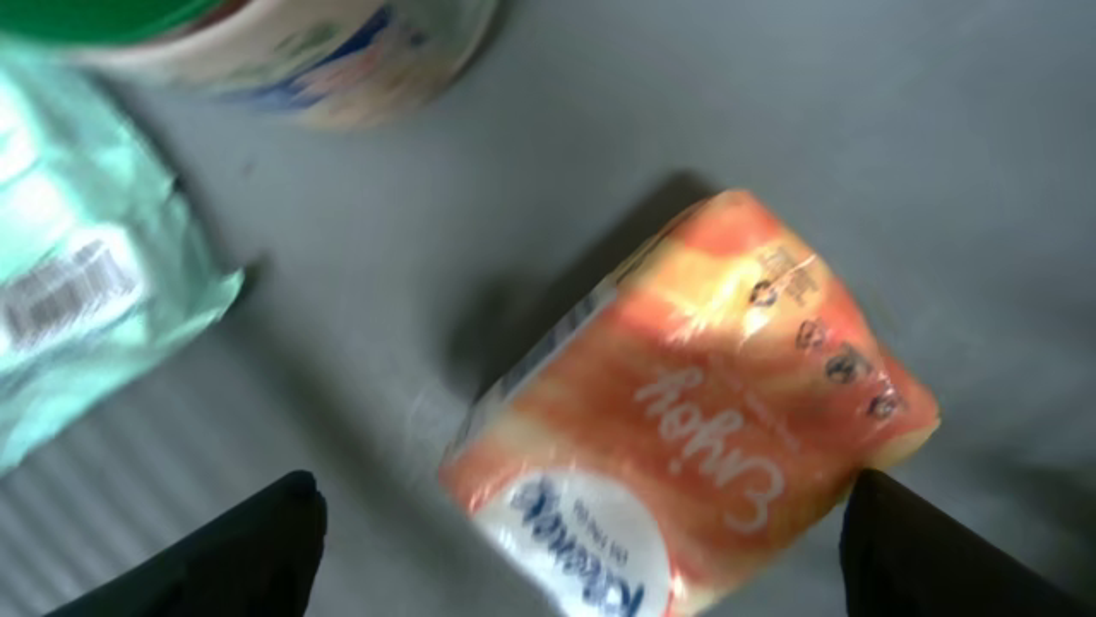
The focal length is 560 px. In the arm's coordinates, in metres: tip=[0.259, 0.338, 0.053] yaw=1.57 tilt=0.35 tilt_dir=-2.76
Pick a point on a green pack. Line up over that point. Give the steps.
Green pack: at (115, 288)
Going straight down, the gripper lands at: (544, 506)
Error right in the image ≈ -0.087 m
Error up in the image ≈ 0.034 m
Image right, in the arm's axes = (cos(yaw), sin(yaw)) = (cos(1.57), sin(1.57)) = (0.001, 1.000)
Image up, in the arm's axes = (-sin(yaw), cos(yaw)) = (-1.000, 0.001)
Move = error right * image right + error up * image up = -0.087 * (0.001, 1.000) + 0.034 * (-1.000, 0.001) = (-0.034, -0.087) m
Target = tip + move = (0.259, 0.338) + (-0.034, -0.087) = (0.225, 0.251) m
Length of the move = sqrt((-0.034)^2 + (-0.087)^2) = 0.093 m
Lined up before moving (within 0.02 m)? 0.093 >= 0.02, so no
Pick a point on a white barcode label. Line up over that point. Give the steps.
White barcode label: at (77, 292)
Going straight down, the gripper lands at: (544, 506)
Error right in the image ≈ -0.094 m
Error up in the image ≈ 0.034 m
Image right, in the arm's axes = (cos(yaw), sin(yaw)) = (cos(1.57), sin(1.57)) = (0.001, 1.000)
Image up, in the arm's axes = (-sin(yaw), cos(yaw)) = (-1.000, 0.001)
Move = error right * image right + error up * image up = -0.094 * (0.001, 1.000) + 0.034 * (-1.000, 0.001) = (-0.034, -0.094) m
Target = tip + move = (0.259, 0.338) + (-0.034, -0.094) = (0.225, 0.244) m
Length of the move = sqrt((-0.034)^2 + (-0.094)^2) = 0.100 m
Lined up before moving (within 0.02 m)? 0.100 >= 0.02, so no
